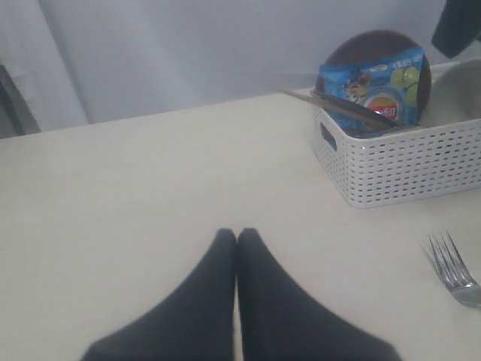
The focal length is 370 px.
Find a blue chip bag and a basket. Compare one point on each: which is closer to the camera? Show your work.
Blue chip bag: at (381, 84), depth: about 41.0 cm
Basket: at (431, 162), depth: about 37.3 cm
Depths: 37.3 < 41.0
Closer to the camera: basket
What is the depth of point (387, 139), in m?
0.347
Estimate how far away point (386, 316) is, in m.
0.294
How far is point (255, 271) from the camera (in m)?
0.086
